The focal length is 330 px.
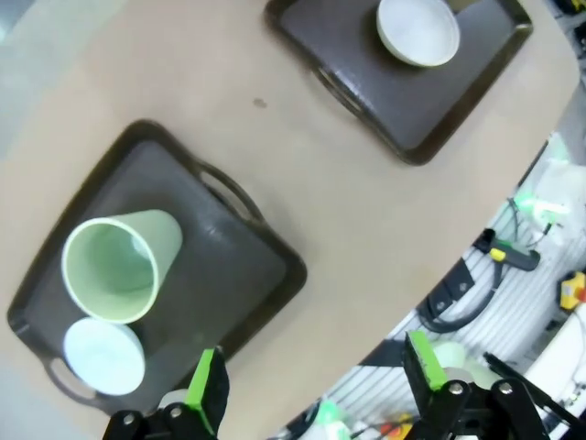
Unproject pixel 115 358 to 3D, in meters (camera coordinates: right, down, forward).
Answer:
(-0.213, 0.164, 0.354)

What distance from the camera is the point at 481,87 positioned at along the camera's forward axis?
1.320ft

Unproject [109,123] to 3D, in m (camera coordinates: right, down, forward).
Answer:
(-0.215, -0.126, 0.350)

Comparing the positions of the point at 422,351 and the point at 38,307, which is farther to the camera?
the point at 38,307

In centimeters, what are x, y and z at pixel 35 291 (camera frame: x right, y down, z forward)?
(-34.5, 8.9, 35.7)

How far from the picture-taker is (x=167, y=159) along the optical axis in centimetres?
37.2

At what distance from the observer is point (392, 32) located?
348 millimetres

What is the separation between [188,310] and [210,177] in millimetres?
172

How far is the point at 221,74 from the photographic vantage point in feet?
1.23

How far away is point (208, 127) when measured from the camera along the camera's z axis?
15.07 inches

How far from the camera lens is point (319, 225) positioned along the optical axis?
434 millimetres

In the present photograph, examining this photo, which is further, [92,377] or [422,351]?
[92,377]

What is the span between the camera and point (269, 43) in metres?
0.38

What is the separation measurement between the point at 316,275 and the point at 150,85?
324 mm

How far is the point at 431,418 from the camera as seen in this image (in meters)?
0.08

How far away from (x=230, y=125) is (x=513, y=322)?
0.73 meters

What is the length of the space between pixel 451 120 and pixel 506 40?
0.21 metres

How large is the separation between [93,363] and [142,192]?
0.22 m

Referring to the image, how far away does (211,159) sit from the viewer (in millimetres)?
388

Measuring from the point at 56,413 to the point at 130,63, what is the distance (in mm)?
542

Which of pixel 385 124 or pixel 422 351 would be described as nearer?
pixel 422 351
